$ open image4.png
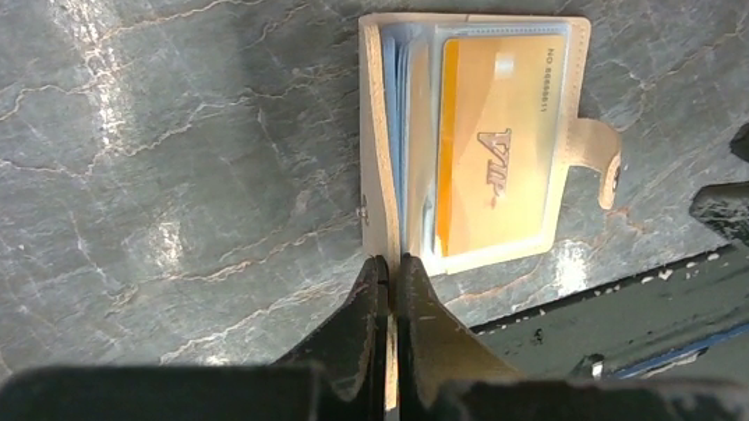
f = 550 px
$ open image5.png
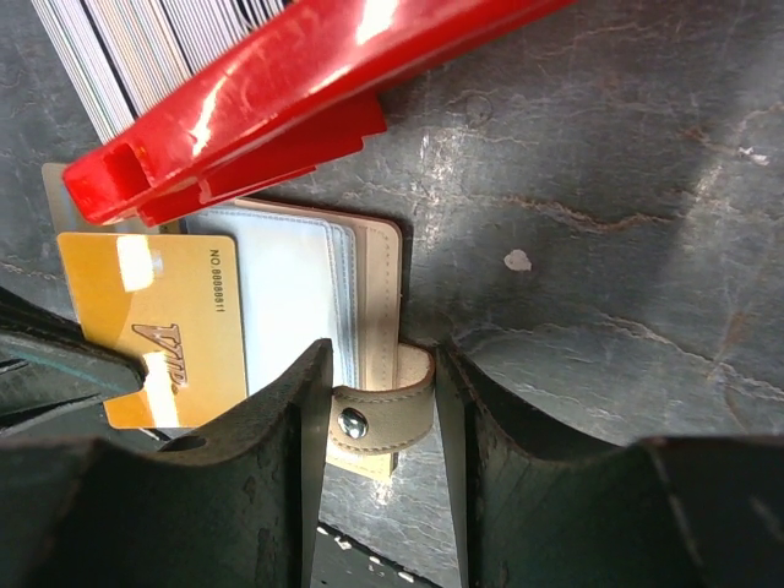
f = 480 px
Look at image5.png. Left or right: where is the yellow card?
left
